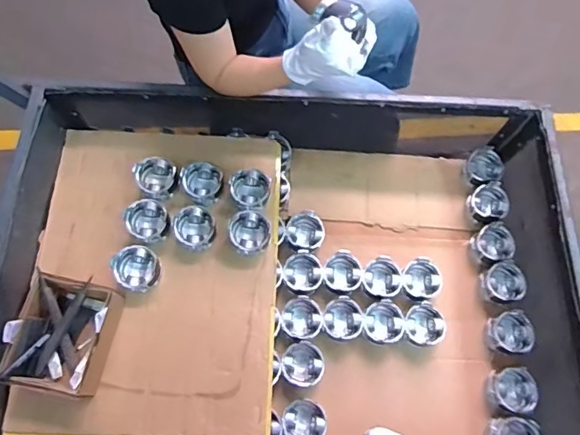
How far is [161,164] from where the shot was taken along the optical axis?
1.01 metres

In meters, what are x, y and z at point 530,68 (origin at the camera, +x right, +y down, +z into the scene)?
(1.084, -0.674, 2.139)

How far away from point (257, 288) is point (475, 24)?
6.106 ft

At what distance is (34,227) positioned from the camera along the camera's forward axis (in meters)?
0.95

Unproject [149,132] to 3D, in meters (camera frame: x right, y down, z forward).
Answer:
(-0.337, -0.203, 1.098)

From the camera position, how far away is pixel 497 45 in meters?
2.19

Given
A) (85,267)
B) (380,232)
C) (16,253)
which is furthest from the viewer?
(380,232)

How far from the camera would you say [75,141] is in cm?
105.3

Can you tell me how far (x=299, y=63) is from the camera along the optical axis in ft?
2.63

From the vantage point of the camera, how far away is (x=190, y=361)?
0.92 metres

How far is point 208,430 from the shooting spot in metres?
0.87

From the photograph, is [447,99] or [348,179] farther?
[348,179]

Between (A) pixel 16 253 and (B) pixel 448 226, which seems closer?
(A) pixel 16 253

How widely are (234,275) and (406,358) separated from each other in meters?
0.41

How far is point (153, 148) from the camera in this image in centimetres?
108.3

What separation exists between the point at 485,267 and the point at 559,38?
1586 mm

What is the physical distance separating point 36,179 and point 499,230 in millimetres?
1035

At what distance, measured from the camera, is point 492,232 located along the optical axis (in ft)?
3.62

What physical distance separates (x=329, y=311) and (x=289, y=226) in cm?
21.1

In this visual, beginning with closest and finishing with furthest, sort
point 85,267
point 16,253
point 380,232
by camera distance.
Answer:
point 16,253 < point 85,267 < point 380,232

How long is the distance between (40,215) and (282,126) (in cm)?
58.1

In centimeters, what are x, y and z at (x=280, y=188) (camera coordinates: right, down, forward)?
(-2.2, -6.7, 108.4)
